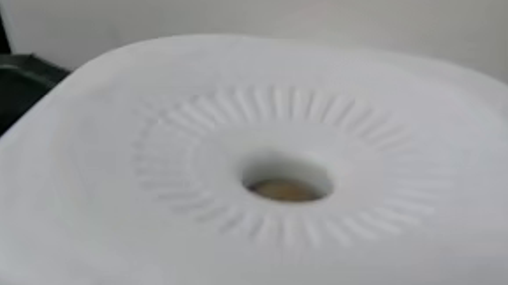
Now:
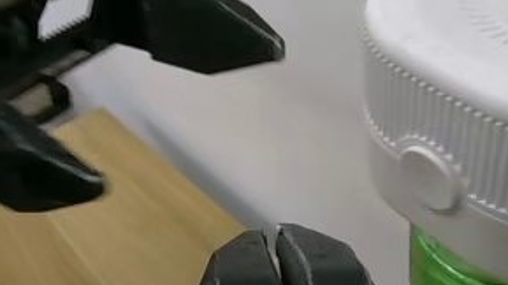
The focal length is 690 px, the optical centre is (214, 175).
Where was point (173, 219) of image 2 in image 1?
out of view
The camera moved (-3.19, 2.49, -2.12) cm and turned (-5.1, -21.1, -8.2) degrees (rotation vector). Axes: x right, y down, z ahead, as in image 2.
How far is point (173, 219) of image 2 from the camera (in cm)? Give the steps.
Same point in image 1: out of view, so can't triangulate
Depth by eye ≈ 48.9 cm
